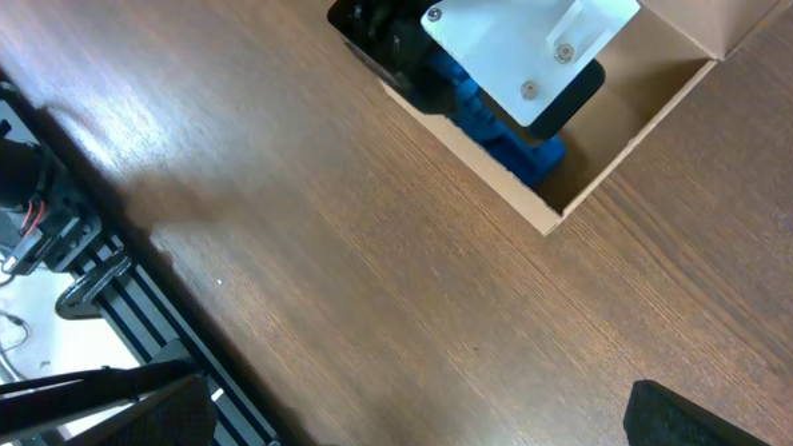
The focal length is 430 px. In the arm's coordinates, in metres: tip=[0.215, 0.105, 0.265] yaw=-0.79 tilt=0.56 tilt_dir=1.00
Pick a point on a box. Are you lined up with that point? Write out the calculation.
Box: at (682, 34)
Going straight down, the gripper lands at: (466, 317)
Offset right in the image ≈ 0.139 m
Offset up in the image ≈ 0.183 m
Image right, in the arm's axes = (cos(yaw), sin(yaw)) = (cos(-0.79), sin(-0.79)) = (0.704, -0.710)
Image up, in the arm's axes = (-sin(yaw), cos(yaw)) = (0.710, 0.704)
Move = offset right · image right + offset up · image up = 0.139 · (0.704, -0.710) + 0.183 · (0.710, 0.704) = (0.228, 0.030) m
New position = tip + move = (0.215, 0.105) + (0.228, 0.030) = (0.443, 0.135) m
Length of the move = √(0.228² + 0.030²) = 0.230 m
Lined up (within 0.02 m)? 0.230 ≥ 0.02, so no
